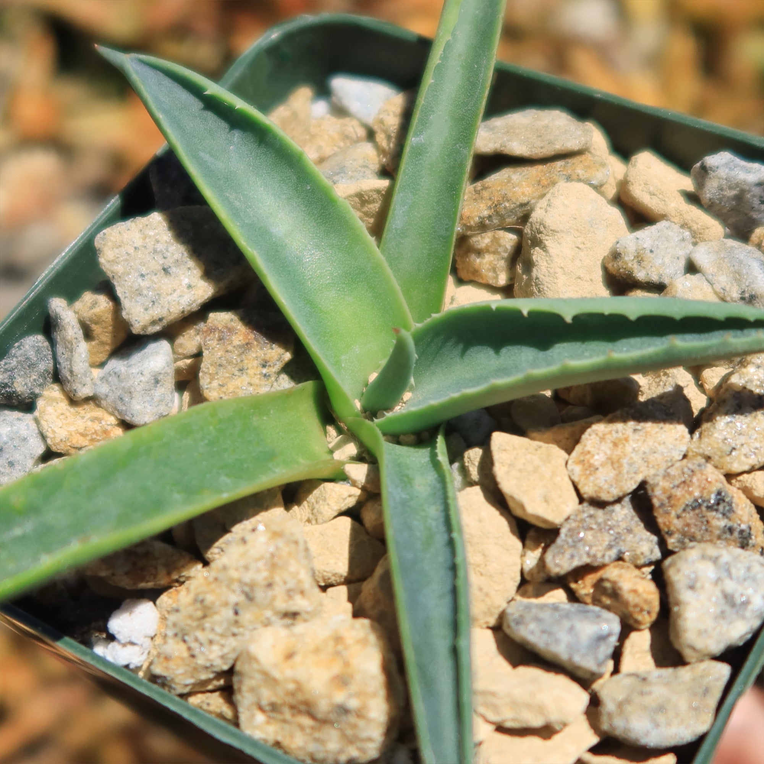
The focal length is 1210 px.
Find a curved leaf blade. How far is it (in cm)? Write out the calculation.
Position in the image: (280, 222)
Edge pixels: (136, 54), (381, 363)
Span in pixels = √((381 - 136)² + (363 - 54)²) = 394 px
Physical span ≈ 4.6 cm
Distance = focal length × physical span / span in pixels = 1210 × 4.6 / 394 = 14.1 cm
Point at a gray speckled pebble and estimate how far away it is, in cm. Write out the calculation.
Position in the image: (662, 703)
Edge pixels: (599, 719), (723, 688)
Span in pixels = √((723 - 599)² + (719 - 688)²) = 128 px
Physical span ≈ 1.3 cm
Distance = focal length × physical span / span in pixels = 1210 × 1.3 / 128 = 12.3 cm
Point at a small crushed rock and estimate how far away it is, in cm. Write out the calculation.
Position in the image: (235, 603)
Edge pixels: (157, 680), (302, 538)
Span in pixels = √((302 - 157)² + (680 - 538)²) = 203 px
Physical span ≈ 2.2 cm
Distance = focal length × physical span / span in pixels = 1210 × 2.2 / 203 = 13.1 cm
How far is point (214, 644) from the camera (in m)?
0.13
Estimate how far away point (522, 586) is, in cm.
13.6
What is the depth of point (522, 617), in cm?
12.7
